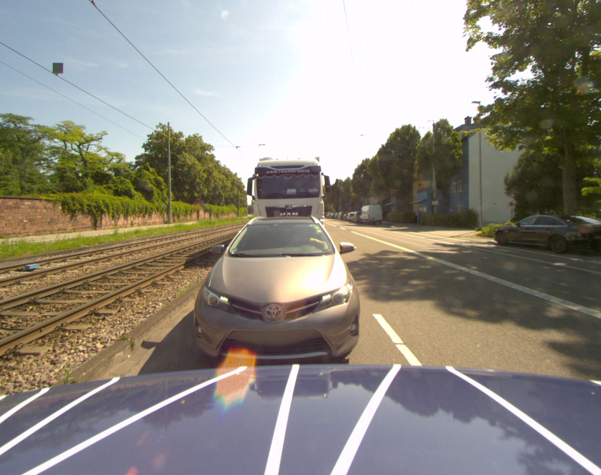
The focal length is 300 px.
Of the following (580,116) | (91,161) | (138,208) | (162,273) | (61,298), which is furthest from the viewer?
(91,161)

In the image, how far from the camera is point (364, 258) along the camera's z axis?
10286 millimetres

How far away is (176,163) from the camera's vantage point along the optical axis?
158 feet

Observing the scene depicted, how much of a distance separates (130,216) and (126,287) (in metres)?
21.6

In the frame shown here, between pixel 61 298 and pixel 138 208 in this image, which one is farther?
pixel 138 208

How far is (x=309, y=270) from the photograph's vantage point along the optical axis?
359 cm

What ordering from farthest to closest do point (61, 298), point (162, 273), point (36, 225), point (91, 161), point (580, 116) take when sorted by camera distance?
1. point (91, 161)
2. point (36, 225)
3. point (580, 116)
4. point (162, 273)
5. point (61, 298)

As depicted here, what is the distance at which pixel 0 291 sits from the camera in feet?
20.8

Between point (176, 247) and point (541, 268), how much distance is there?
14348mm

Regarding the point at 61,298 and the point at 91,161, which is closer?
the point at 61,298

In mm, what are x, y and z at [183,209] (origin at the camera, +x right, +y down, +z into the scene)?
(-15264, -3716, 38436)

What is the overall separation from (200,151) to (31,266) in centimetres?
5643

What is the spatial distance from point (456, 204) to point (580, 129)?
22311 millimetres

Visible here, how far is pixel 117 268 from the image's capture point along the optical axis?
9183 mm

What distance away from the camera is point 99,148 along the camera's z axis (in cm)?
3757

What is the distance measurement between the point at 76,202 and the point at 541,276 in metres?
23.6

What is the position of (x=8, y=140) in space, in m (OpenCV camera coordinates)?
(-52.47, -17.37, 51.82)

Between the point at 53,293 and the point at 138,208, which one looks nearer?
the point at 53,293

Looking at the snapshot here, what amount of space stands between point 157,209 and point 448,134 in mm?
30914

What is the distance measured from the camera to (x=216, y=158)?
210 ft

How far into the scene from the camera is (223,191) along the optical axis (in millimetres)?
70280

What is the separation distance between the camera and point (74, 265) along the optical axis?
9.91 meters

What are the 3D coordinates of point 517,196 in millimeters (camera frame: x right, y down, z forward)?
(15755, -3038, 21806)
